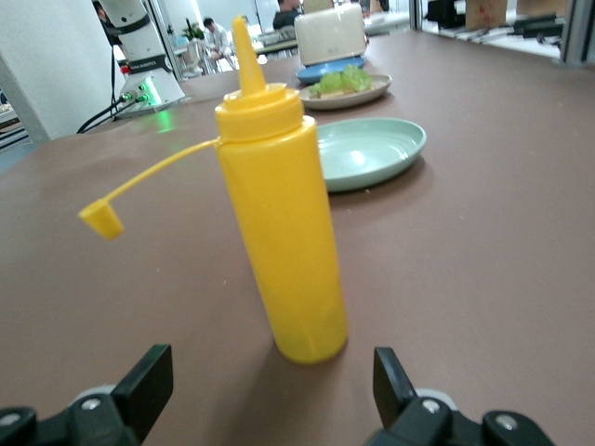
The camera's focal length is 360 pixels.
Query: Left or right: which way must the jaws travel to line up with the plate seen at (364, 152)?
Result: Right.
Query: Which way should you move, and how far in each direction, so you point directly at the bottle seen at (267, 150) in cm?
Result: 0.2cm to the left; 9.1cm up.
Query: How far ahead of the fingertips is the plate seen at (364, 152), measured along the gripper's pointing direction in cm?
Result: Roughly 30.9cm.
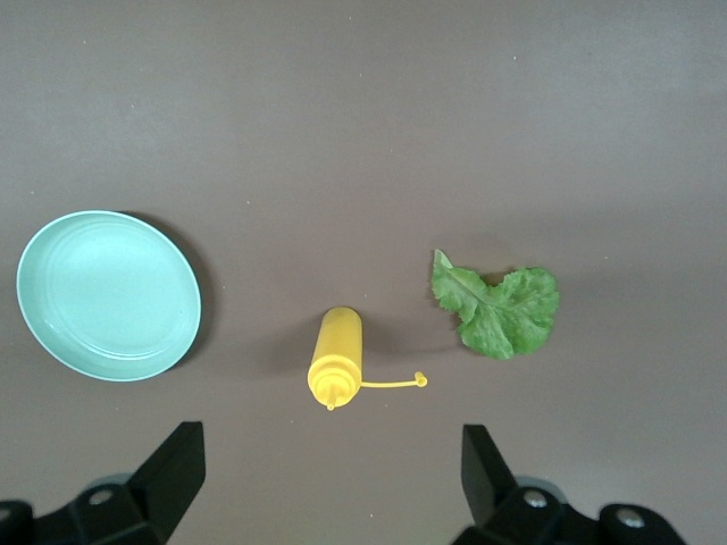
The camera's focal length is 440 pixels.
Query: Left or right: which way must the jaws travel to line up with the green lettuce leaf?
Result: Right.
Query: How far ahead of the fingertips is the mint-green plate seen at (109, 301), measured along the gripper's pointing direction in cm?
Result: Roughly 34.1cm.
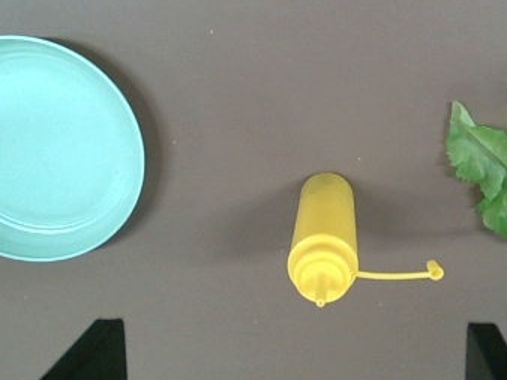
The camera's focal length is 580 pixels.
Query: Left or right: which way must the jaws travel to line up with the mint-green plate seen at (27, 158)?
Result: Left.
Query: How far ahead of the fingertips is the mint-green plate, measured along the gripper's pointing direction in cm?
Result: Roughly 34.5cm.
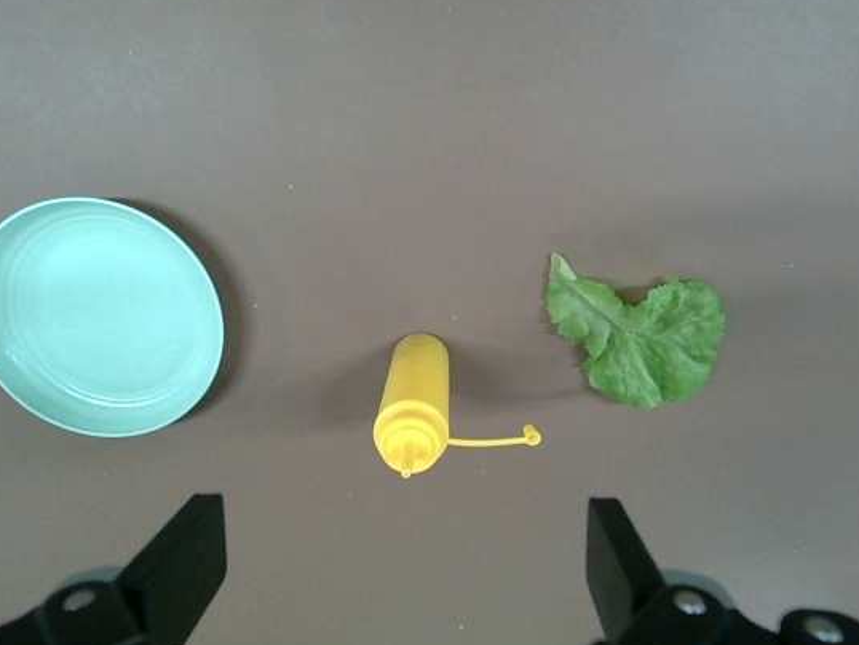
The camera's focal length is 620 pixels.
Query: Left or right: which way must the jaws travel to line up with the green lettuce leaf?
Result: Right.
Query: How far ahead of the fingertips is the mint-green plate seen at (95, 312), measured along the gripper's pointing direction in cm?
Result: Roughly 34.1cm.
